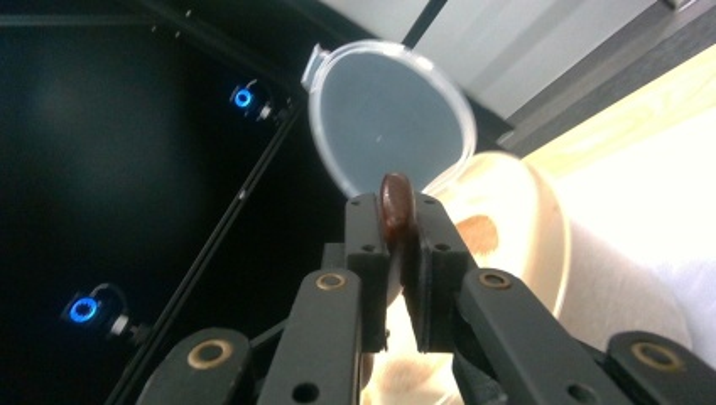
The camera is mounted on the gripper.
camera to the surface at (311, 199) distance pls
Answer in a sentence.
The depth is 1.42 meters.
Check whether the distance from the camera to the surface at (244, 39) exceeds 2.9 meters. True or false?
false
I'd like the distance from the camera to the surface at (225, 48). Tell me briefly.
Estimated at 1.44 meters.
